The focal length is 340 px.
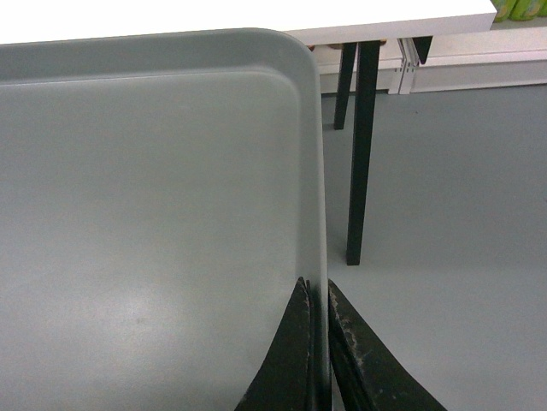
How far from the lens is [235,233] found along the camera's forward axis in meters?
0.120

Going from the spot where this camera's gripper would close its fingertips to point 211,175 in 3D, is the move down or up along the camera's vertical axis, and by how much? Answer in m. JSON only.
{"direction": "up", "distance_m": 0.038}

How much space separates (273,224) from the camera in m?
0.120

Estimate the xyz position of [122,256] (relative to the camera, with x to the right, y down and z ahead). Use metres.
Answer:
(-0.054, 0.015, 0.117)

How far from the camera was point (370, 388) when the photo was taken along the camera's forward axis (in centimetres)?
6.3

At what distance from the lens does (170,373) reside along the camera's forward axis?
97mm

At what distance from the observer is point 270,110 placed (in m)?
0.151

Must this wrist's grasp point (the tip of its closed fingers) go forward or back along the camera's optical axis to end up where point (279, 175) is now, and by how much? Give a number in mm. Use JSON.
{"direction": "forward", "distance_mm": 31}

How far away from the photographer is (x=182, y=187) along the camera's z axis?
0.132 m

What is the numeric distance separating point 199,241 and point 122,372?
0.045 metres

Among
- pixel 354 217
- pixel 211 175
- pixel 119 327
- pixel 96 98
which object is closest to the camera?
pixel 119 327

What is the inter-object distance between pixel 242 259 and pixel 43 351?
6.6cm

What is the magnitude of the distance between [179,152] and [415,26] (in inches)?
18.77

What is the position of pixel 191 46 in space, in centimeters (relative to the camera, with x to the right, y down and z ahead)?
(-4.1, -7.8, 16.0)

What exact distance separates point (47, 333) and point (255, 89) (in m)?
0.124

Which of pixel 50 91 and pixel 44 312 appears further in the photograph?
pixel 50 91

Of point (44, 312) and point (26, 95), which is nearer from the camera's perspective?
point (44, 312)

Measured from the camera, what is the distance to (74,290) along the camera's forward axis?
11.2cm

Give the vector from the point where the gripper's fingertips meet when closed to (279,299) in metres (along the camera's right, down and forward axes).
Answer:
(-0.009, 0.003, 0.004)

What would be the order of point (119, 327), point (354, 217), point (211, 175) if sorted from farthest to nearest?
point (354, 217) → point (211, 175) → point (119, 327)

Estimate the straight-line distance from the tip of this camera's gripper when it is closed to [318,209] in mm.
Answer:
25

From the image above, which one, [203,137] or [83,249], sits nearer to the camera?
[83,249]

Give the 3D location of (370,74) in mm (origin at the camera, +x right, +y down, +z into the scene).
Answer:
(178, -272, 668)

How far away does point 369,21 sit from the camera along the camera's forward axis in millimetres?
479

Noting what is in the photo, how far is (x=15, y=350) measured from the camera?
0.104 metres

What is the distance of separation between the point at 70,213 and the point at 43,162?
3.5 centimetres
